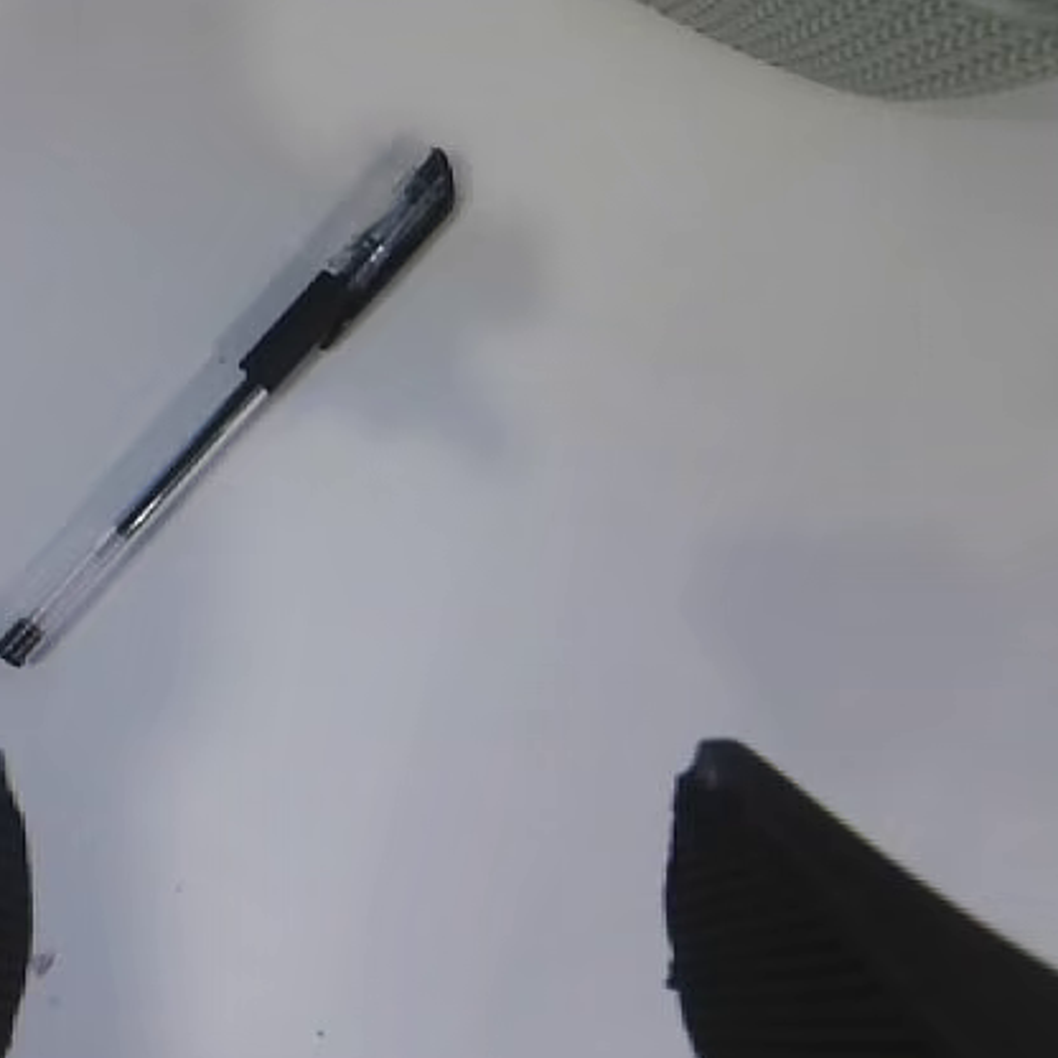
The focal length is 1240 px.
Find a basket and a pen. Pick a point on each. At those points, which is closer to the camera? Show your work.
Basket: pixel (878, 26), depth ≈ 25.0 cm
Pen: pixel (359, 273), depth ≈ 28.1 cm
Depths: 25.0 < 28.1
Closer to the camera: basket
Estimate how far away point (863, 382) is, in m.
0.304
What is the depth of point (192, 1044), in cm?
28.4
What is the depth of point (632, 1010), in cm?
29.7
